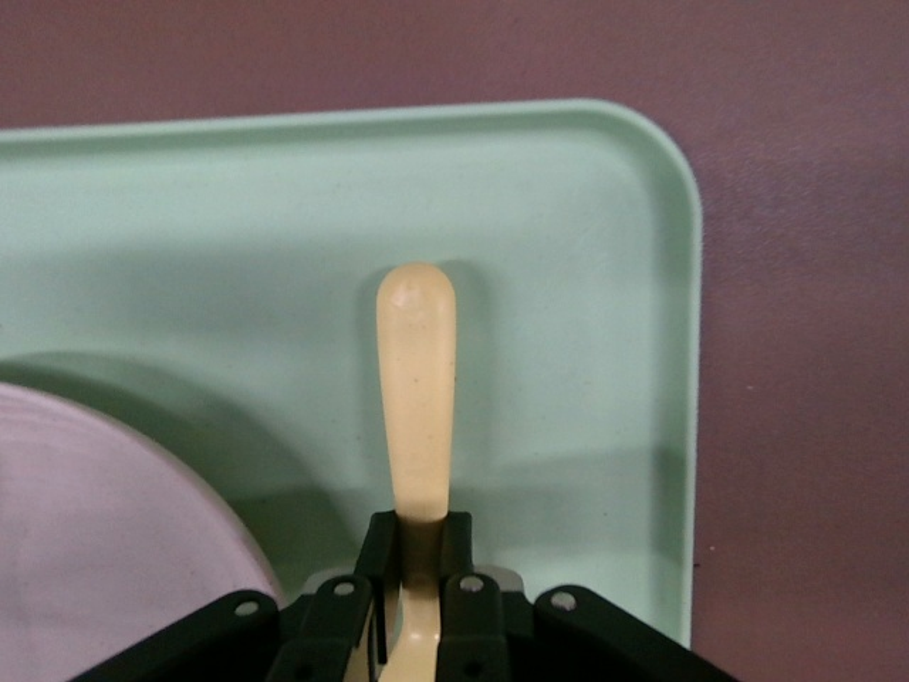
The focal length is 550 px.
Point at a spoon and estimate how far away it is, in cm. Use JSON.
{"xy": [415, 301], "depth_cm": 13.7}
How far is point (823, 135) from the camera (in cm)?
15.8
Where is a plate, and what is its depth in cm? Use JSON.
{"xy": [121, 543], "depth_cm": 17.6}
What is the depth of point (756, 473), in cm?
17.5
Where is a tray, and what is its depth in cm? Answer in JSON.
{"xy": [193, 269], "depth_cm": 16.4}
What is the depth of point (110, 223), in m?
0.16
